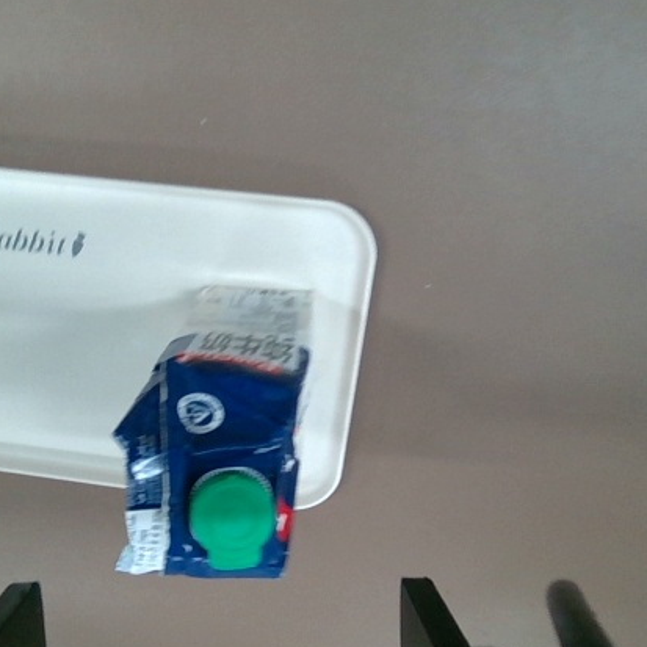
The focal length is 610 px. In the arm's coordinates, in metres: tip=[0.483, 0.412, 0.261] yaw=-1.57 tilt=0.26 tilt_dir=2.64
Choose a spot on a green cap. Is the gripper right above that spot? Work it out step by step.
Green cap: pixel (232, 506)
Spot straight below the gripper: (252, 476)
Error right in the picture ≈ -0.007 m
Error up in the picture ≈ -0.010 m
Picture right, in the arm's axes = (cos(yaw), sin(yaw)) = (cos(-1.57), sin(-1.57)) = (0.001, -1.000)
Picture up, in the arm's axes = (-sin(yaw), cos(yaw)) = (1.000, 0.001)
Move = error right · picture right + error up · picture up = -0.007 · (0.001, -1.000) + (-0.010) · (1.000, 0.001) = (-0.010, 0.007) m
Target = tip + move = (0.483, 0.412) + (-0.010, 0.007) = (0.473, 0.419) m
Length of the move = √((-0.010)² + 0.007²) = 0.012 m
Lined up (within 0.02 m)? 0.012 < 0.02, so yes
